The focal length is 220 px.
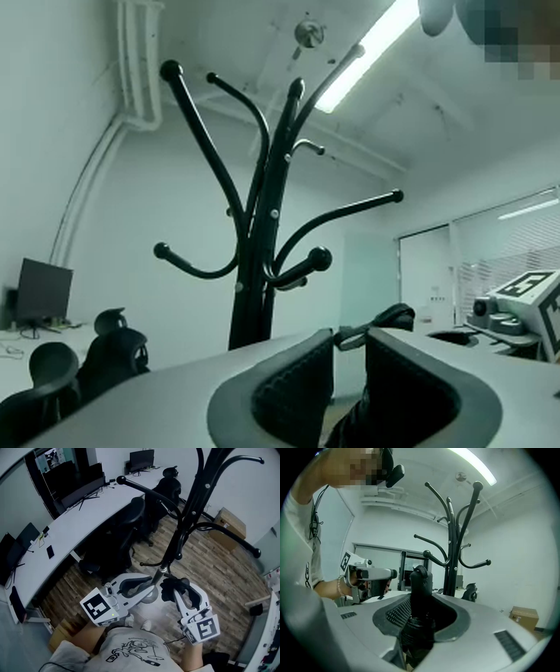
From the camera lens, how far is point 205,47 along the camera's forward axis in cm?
222.1

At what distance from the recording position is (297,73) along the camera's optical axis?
7.660ft

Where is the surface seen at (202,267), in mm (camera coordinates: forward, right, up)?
(2415, -848, -463)

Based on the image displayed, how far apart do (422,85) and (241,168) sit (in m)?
2.43

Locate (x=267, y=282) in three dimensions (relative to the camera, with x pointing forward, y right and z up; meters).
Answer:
(0.252, -0.015, -0.066)

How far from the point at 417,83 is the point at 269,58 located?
1.69 meters

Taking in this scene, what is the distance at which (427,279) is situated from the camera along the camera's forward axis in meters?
2.51

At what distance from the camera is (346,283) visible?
2.85 metres

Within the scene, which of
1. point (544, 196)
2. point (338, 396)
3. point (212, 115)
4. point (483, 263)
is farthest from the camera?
point (212, 115)

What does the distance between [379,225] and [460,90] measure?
7.704 feet

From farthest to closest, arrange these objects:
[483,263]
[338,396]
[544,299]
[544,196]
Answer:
[338,396] > [483,263] > [544,196] > [544,299]

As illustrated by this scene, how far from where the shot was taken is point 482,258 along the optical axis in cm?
174.0

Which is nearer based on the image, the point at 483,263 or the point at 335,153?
the point at 483,263

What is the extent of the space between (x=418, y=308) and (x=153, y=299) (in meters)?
3.27

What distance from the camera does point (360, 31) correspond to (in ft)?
5.34

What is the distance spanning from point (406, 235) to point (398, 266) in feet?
1.71

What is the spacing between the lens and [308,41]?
1239mm

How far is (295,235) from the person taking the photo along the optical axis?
313 millimetres

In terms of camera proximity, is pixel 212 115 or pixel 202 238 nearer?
pixel 202 238

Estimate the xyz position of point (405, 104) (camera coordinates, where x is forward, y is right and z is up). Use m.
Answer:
(2.312, 1.547, 1.598)

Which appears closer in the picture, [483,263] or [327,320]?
[483,263]

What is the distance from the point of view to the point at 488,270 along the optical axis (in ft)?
5.38

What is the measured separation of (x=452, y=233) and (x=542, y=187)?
4.023 feet
